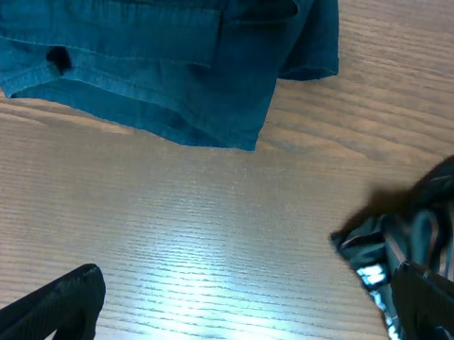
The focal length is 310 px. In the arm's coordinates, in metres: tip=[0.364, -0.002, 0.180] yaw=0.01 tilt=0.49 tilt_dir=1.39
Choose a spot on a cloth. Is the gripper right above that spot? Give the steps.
Cloth: at (167, 65)
Going straight down, the gripper lands at: (226, 211)
Error right in the image ~ -0.051 m
Error up in the image ~ 0.121 m
Image right, in the arm's axes = (cos(yaw), sin(yaw)) = (cos(0.01), sin(0.01)) = (1.000, 0.010)
Image up, in the arm's axes = (-sin(yaw), cos(yaw)) = (-0.010, 1.000)
Move = error right * image right + error up * image up = -0.051 * (1.000, 0.010) + 0.121 * (-0.010, 1.000) = (-0.052, 0.120) m
Goal = tip + move = (0.364, -0.002) + (-0.052, 0.120) = (0.312, 0.118) m
Length of the move = sqrt((-0.052)**2 + 0.120**2) = 0.131 m
Lined up (within 0.02 m)? 0.131 >= 0.02, so no
